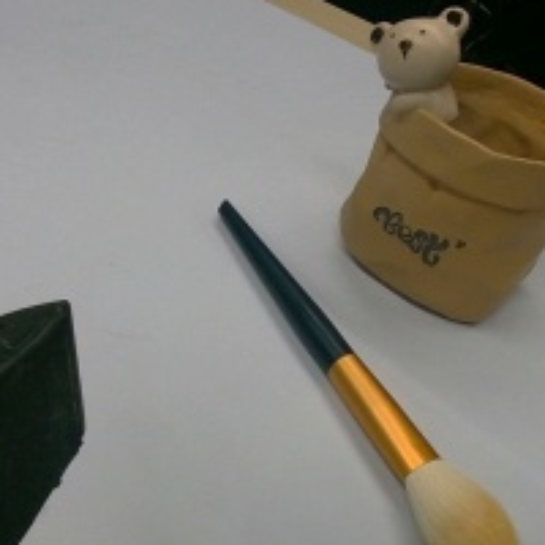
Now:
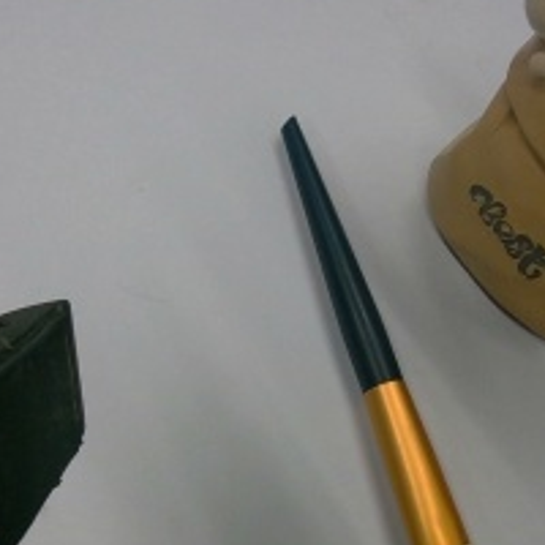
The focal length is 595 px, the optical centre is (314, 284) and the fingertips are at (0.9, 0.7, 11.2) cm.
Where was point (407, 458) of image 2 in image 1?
[373, 404]
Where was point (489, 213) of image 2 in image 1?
[391, 224]
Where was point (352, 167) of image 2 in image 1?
[279, 230]
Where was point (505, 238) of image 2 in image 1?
[407, 239]
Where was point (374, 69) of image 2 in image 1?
[279, 168]
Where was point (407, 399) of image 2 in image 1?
[362, 366]
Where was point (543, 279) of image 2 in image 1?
[442, 261]
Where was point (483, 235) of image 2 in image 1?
[391, 244]
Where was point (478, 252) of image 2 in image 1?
[390, 260]
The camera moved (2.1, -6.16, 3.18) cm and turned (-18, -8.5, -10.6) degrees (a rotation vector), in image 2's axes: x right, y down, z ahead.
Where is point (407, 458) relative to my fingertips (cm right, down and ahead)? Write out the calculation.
Match in image 1: (373, 404)
Lens distortion: small
Without the rotation = (373, 404) rotated by (18, 8.5, 10.6) degrees = (457, 234)
Shift in y = 234 - 458 = -224 px
Pixels from centre = 234 - 284 = -50 px
Depth = (focal length × move down - pixels from centre × move ahead) / shift = (595 × (-6.16) - (-50) × 3.18) / (-224) = (-3665.2 - (-159)) / (-224) = -3506.2 / (-224) = 15.7 cm
Right of the camera = (x - centre x) × depth / focal length = (407 - 314) × 15.7 / 595 = 2.5 cm
Down from the camera = (y - centre y) × depth / focal length = (458 - 284) × 15.7 / 595 = 4.6 cm
From the fingertips = (right, down, depth) - fingertips = (2.5, 4.6, 15.7) - (0.9, 0.7, 11.2) = (1.6, 3.9, 4.5) cm
Is that point where the fingertips would close? no
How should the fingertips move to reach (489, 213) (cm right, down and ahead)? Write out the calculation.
Match in image 1: (391, 224)
Lens distortion: small
Without the rotation = (391, 224) rotated by (18, 8.5, 10.6) degrees = (524, 44)
Shift in y = 44 - 213 = -169 px
Pixels from centre = 44 - 284 = -240 px
Depth = (focal length × move down - pixels from centre × move ahead) / shift = (595 × (-6.16) - (-240) × 3.18) / (-169) = (-3665.2 - (-763.2)) / (-169) = -2902 / (-169) = 17.2 cm
Right of the camera = (x - centre x) × depth / focal length = (489 - 314) × 17.2 / 595 = 5.1 cm
Down from the camera = (y - centre y) × depth / focal length = (213 - 284) × 17.2 / 595 = -2.1 cm
From the fingertips = (right, down, depth) - fingertips = (5.1, -2.1, 17.2) - (0.9, 0.7, 11.2) = (4.2, -2.8, 6.0) cm
Is that point where the fingertips would close? no
